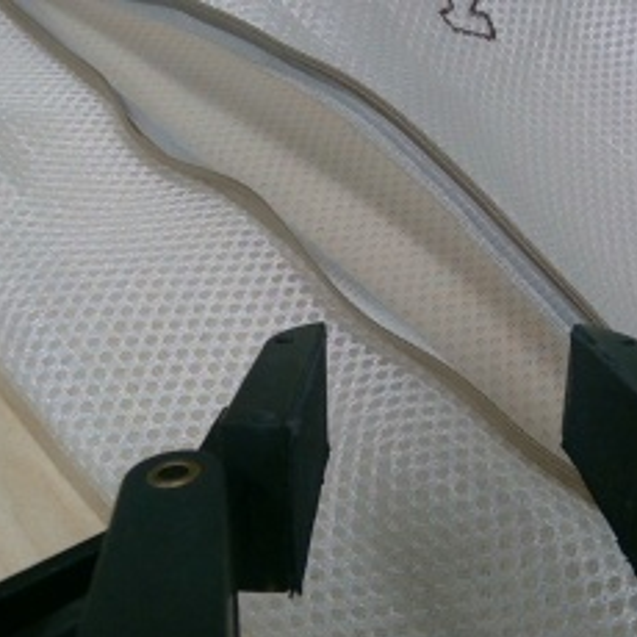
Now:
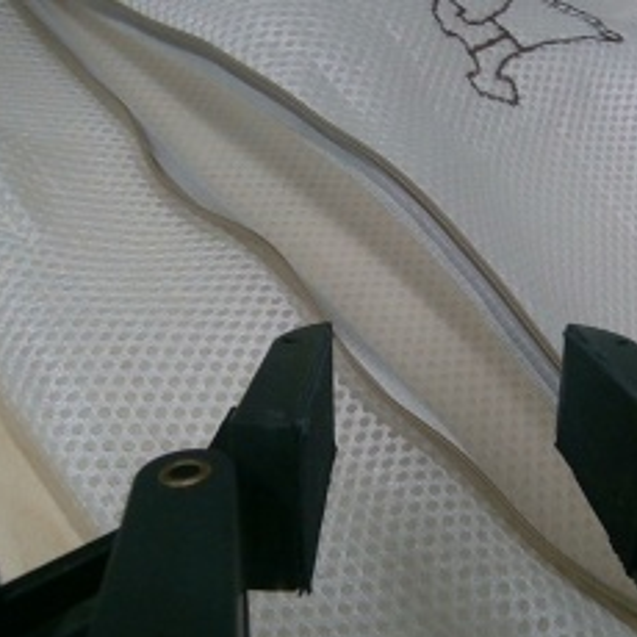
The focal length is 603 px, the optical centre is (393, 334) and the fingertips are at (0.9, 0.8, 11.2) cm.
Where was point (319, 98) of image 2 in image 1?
[285, 32]
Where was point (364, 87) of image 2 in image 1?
[330, 21]
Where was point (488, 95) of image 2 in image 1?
[463, 31]
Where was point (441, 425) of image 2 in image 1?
[450, 362]
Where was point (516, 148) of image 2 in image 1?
[496, 81]
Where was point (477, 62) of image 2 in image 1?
[450, 1]
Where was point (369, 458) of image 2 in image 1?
[374, 398]
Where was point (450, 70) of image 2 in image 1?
[421, 7]
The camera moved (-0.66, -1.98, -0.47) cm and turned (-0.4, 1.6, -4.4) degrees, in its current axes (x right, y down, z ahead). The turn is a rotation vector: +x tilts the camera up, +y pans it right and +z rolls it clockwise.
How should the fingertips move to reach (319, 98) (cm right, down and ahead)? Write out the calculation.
In image 1: (285, 32)
Lens distortion: small
With the camera's turn undone = (285, 32) rotated by (0.4, -1.6, 4.4) degrees = (291, 17)
Parallax in y = 17 - 98 = -81 px
Pixels from centre = 17 - 334 = -317 px
Depth = (focal length × move down - pixels from centre × move ahead) / parallax = (603 × (-1.98) - (-317) × (-0.47)) / (-81) = (-1193.94 - 148.99) / (-81) = -1342.93 / (-81) = 16.6 cm
Right of the camera = (x - centre x) × depth / focal length = (319 - 393) × 16.6 / 603 = -2.0 cm
Down from the camera = (y - centre y) × depth / focal length = (98 - 334) × 16.6 / 603 = -6.5 cm
Offset = (right, down, depth) - fingertips = (-2.0, -6.5, 16.6) - (0.9, 0.8, 11.2) = (-2.9, -7.3, 5.4) cm
Would closing now pinch that exact spot? no
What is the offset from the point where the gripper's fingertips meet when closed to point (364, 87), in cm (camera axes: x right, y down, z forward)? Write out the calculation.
In image 1: (330, 21)
Lens distortion: small
With the camera's turn undone = (330, 21) rotated by (0.4, -1.6, 4.4) degrees = (337, 10)
Parallax in y = 10 - 87 = -77 px
Pixels from centre = 10 - 334 = -324 px
Depth = (focal length × move down - pixels from centre × move ahead) / parallax = (603 × (-1.98) - (-324) × (-0.47)) / (-77) = (-1193.94 - 152.28) / (-77) = -1346.22 / (-77) = 17.5 cm
Right of the camera = (x - centre x) × depth / focal length = (364 - 393) × 17.5 / 603 = -0.8 cm
Down from the camera = (y - centre y) × depth / focal length = (87 - 334) × 17.5 / 603 = -7.2 cm
Offset = (right, down, depth) - fingertips = (-0.8, -7.2, 17.5) - (0.9, 0.8, 11.2) = (-1.7, -8.0, 6.3) cm
Would closing now pinch that exact spot? no
